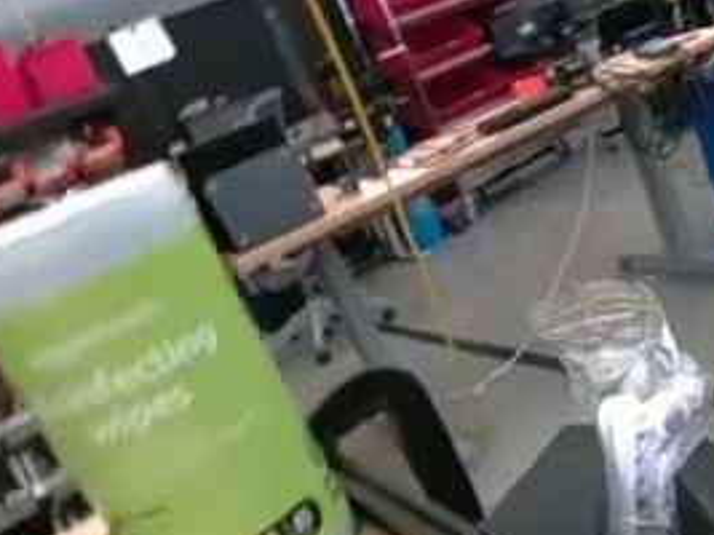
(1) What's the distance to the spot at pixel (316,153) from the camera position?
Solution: 265.0 cm
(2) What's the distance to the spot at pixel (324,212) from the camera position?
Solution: 218.4 cm
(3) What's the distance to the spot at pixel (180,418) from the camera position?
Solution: 40.0 cm
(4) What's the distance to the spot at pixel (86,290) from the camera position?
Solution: 38.7 cm
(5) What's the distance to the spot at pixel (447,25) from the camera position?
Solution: 496.1 cm
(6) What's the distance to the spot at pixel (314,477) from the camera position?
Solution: 44.1 cm
